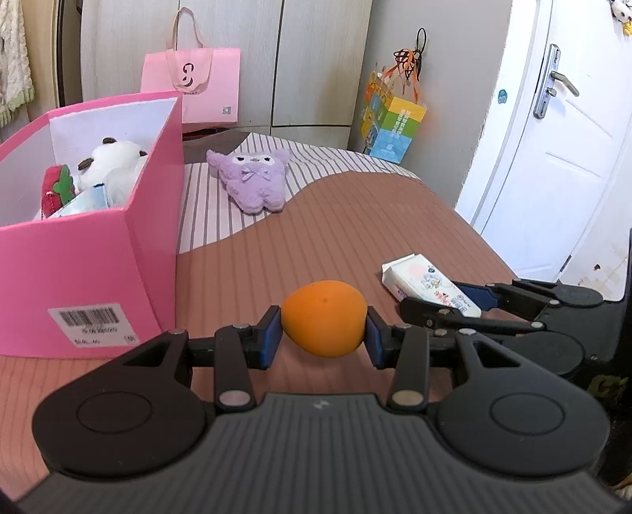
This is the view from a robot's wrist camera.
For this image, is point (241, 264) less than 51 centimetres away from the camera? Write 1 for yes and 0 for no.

1

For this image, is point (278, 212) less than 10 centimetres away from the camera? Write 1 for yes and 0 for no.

0

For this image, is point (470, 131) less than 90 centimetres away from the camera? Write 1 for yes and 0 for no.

1

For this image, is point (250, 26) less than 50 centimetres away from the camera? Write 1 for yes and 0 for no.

0

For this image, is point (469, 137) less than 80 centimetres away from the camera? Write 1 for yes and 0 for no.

1

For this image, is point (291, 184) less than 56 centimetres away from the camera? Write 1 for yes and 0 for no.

1

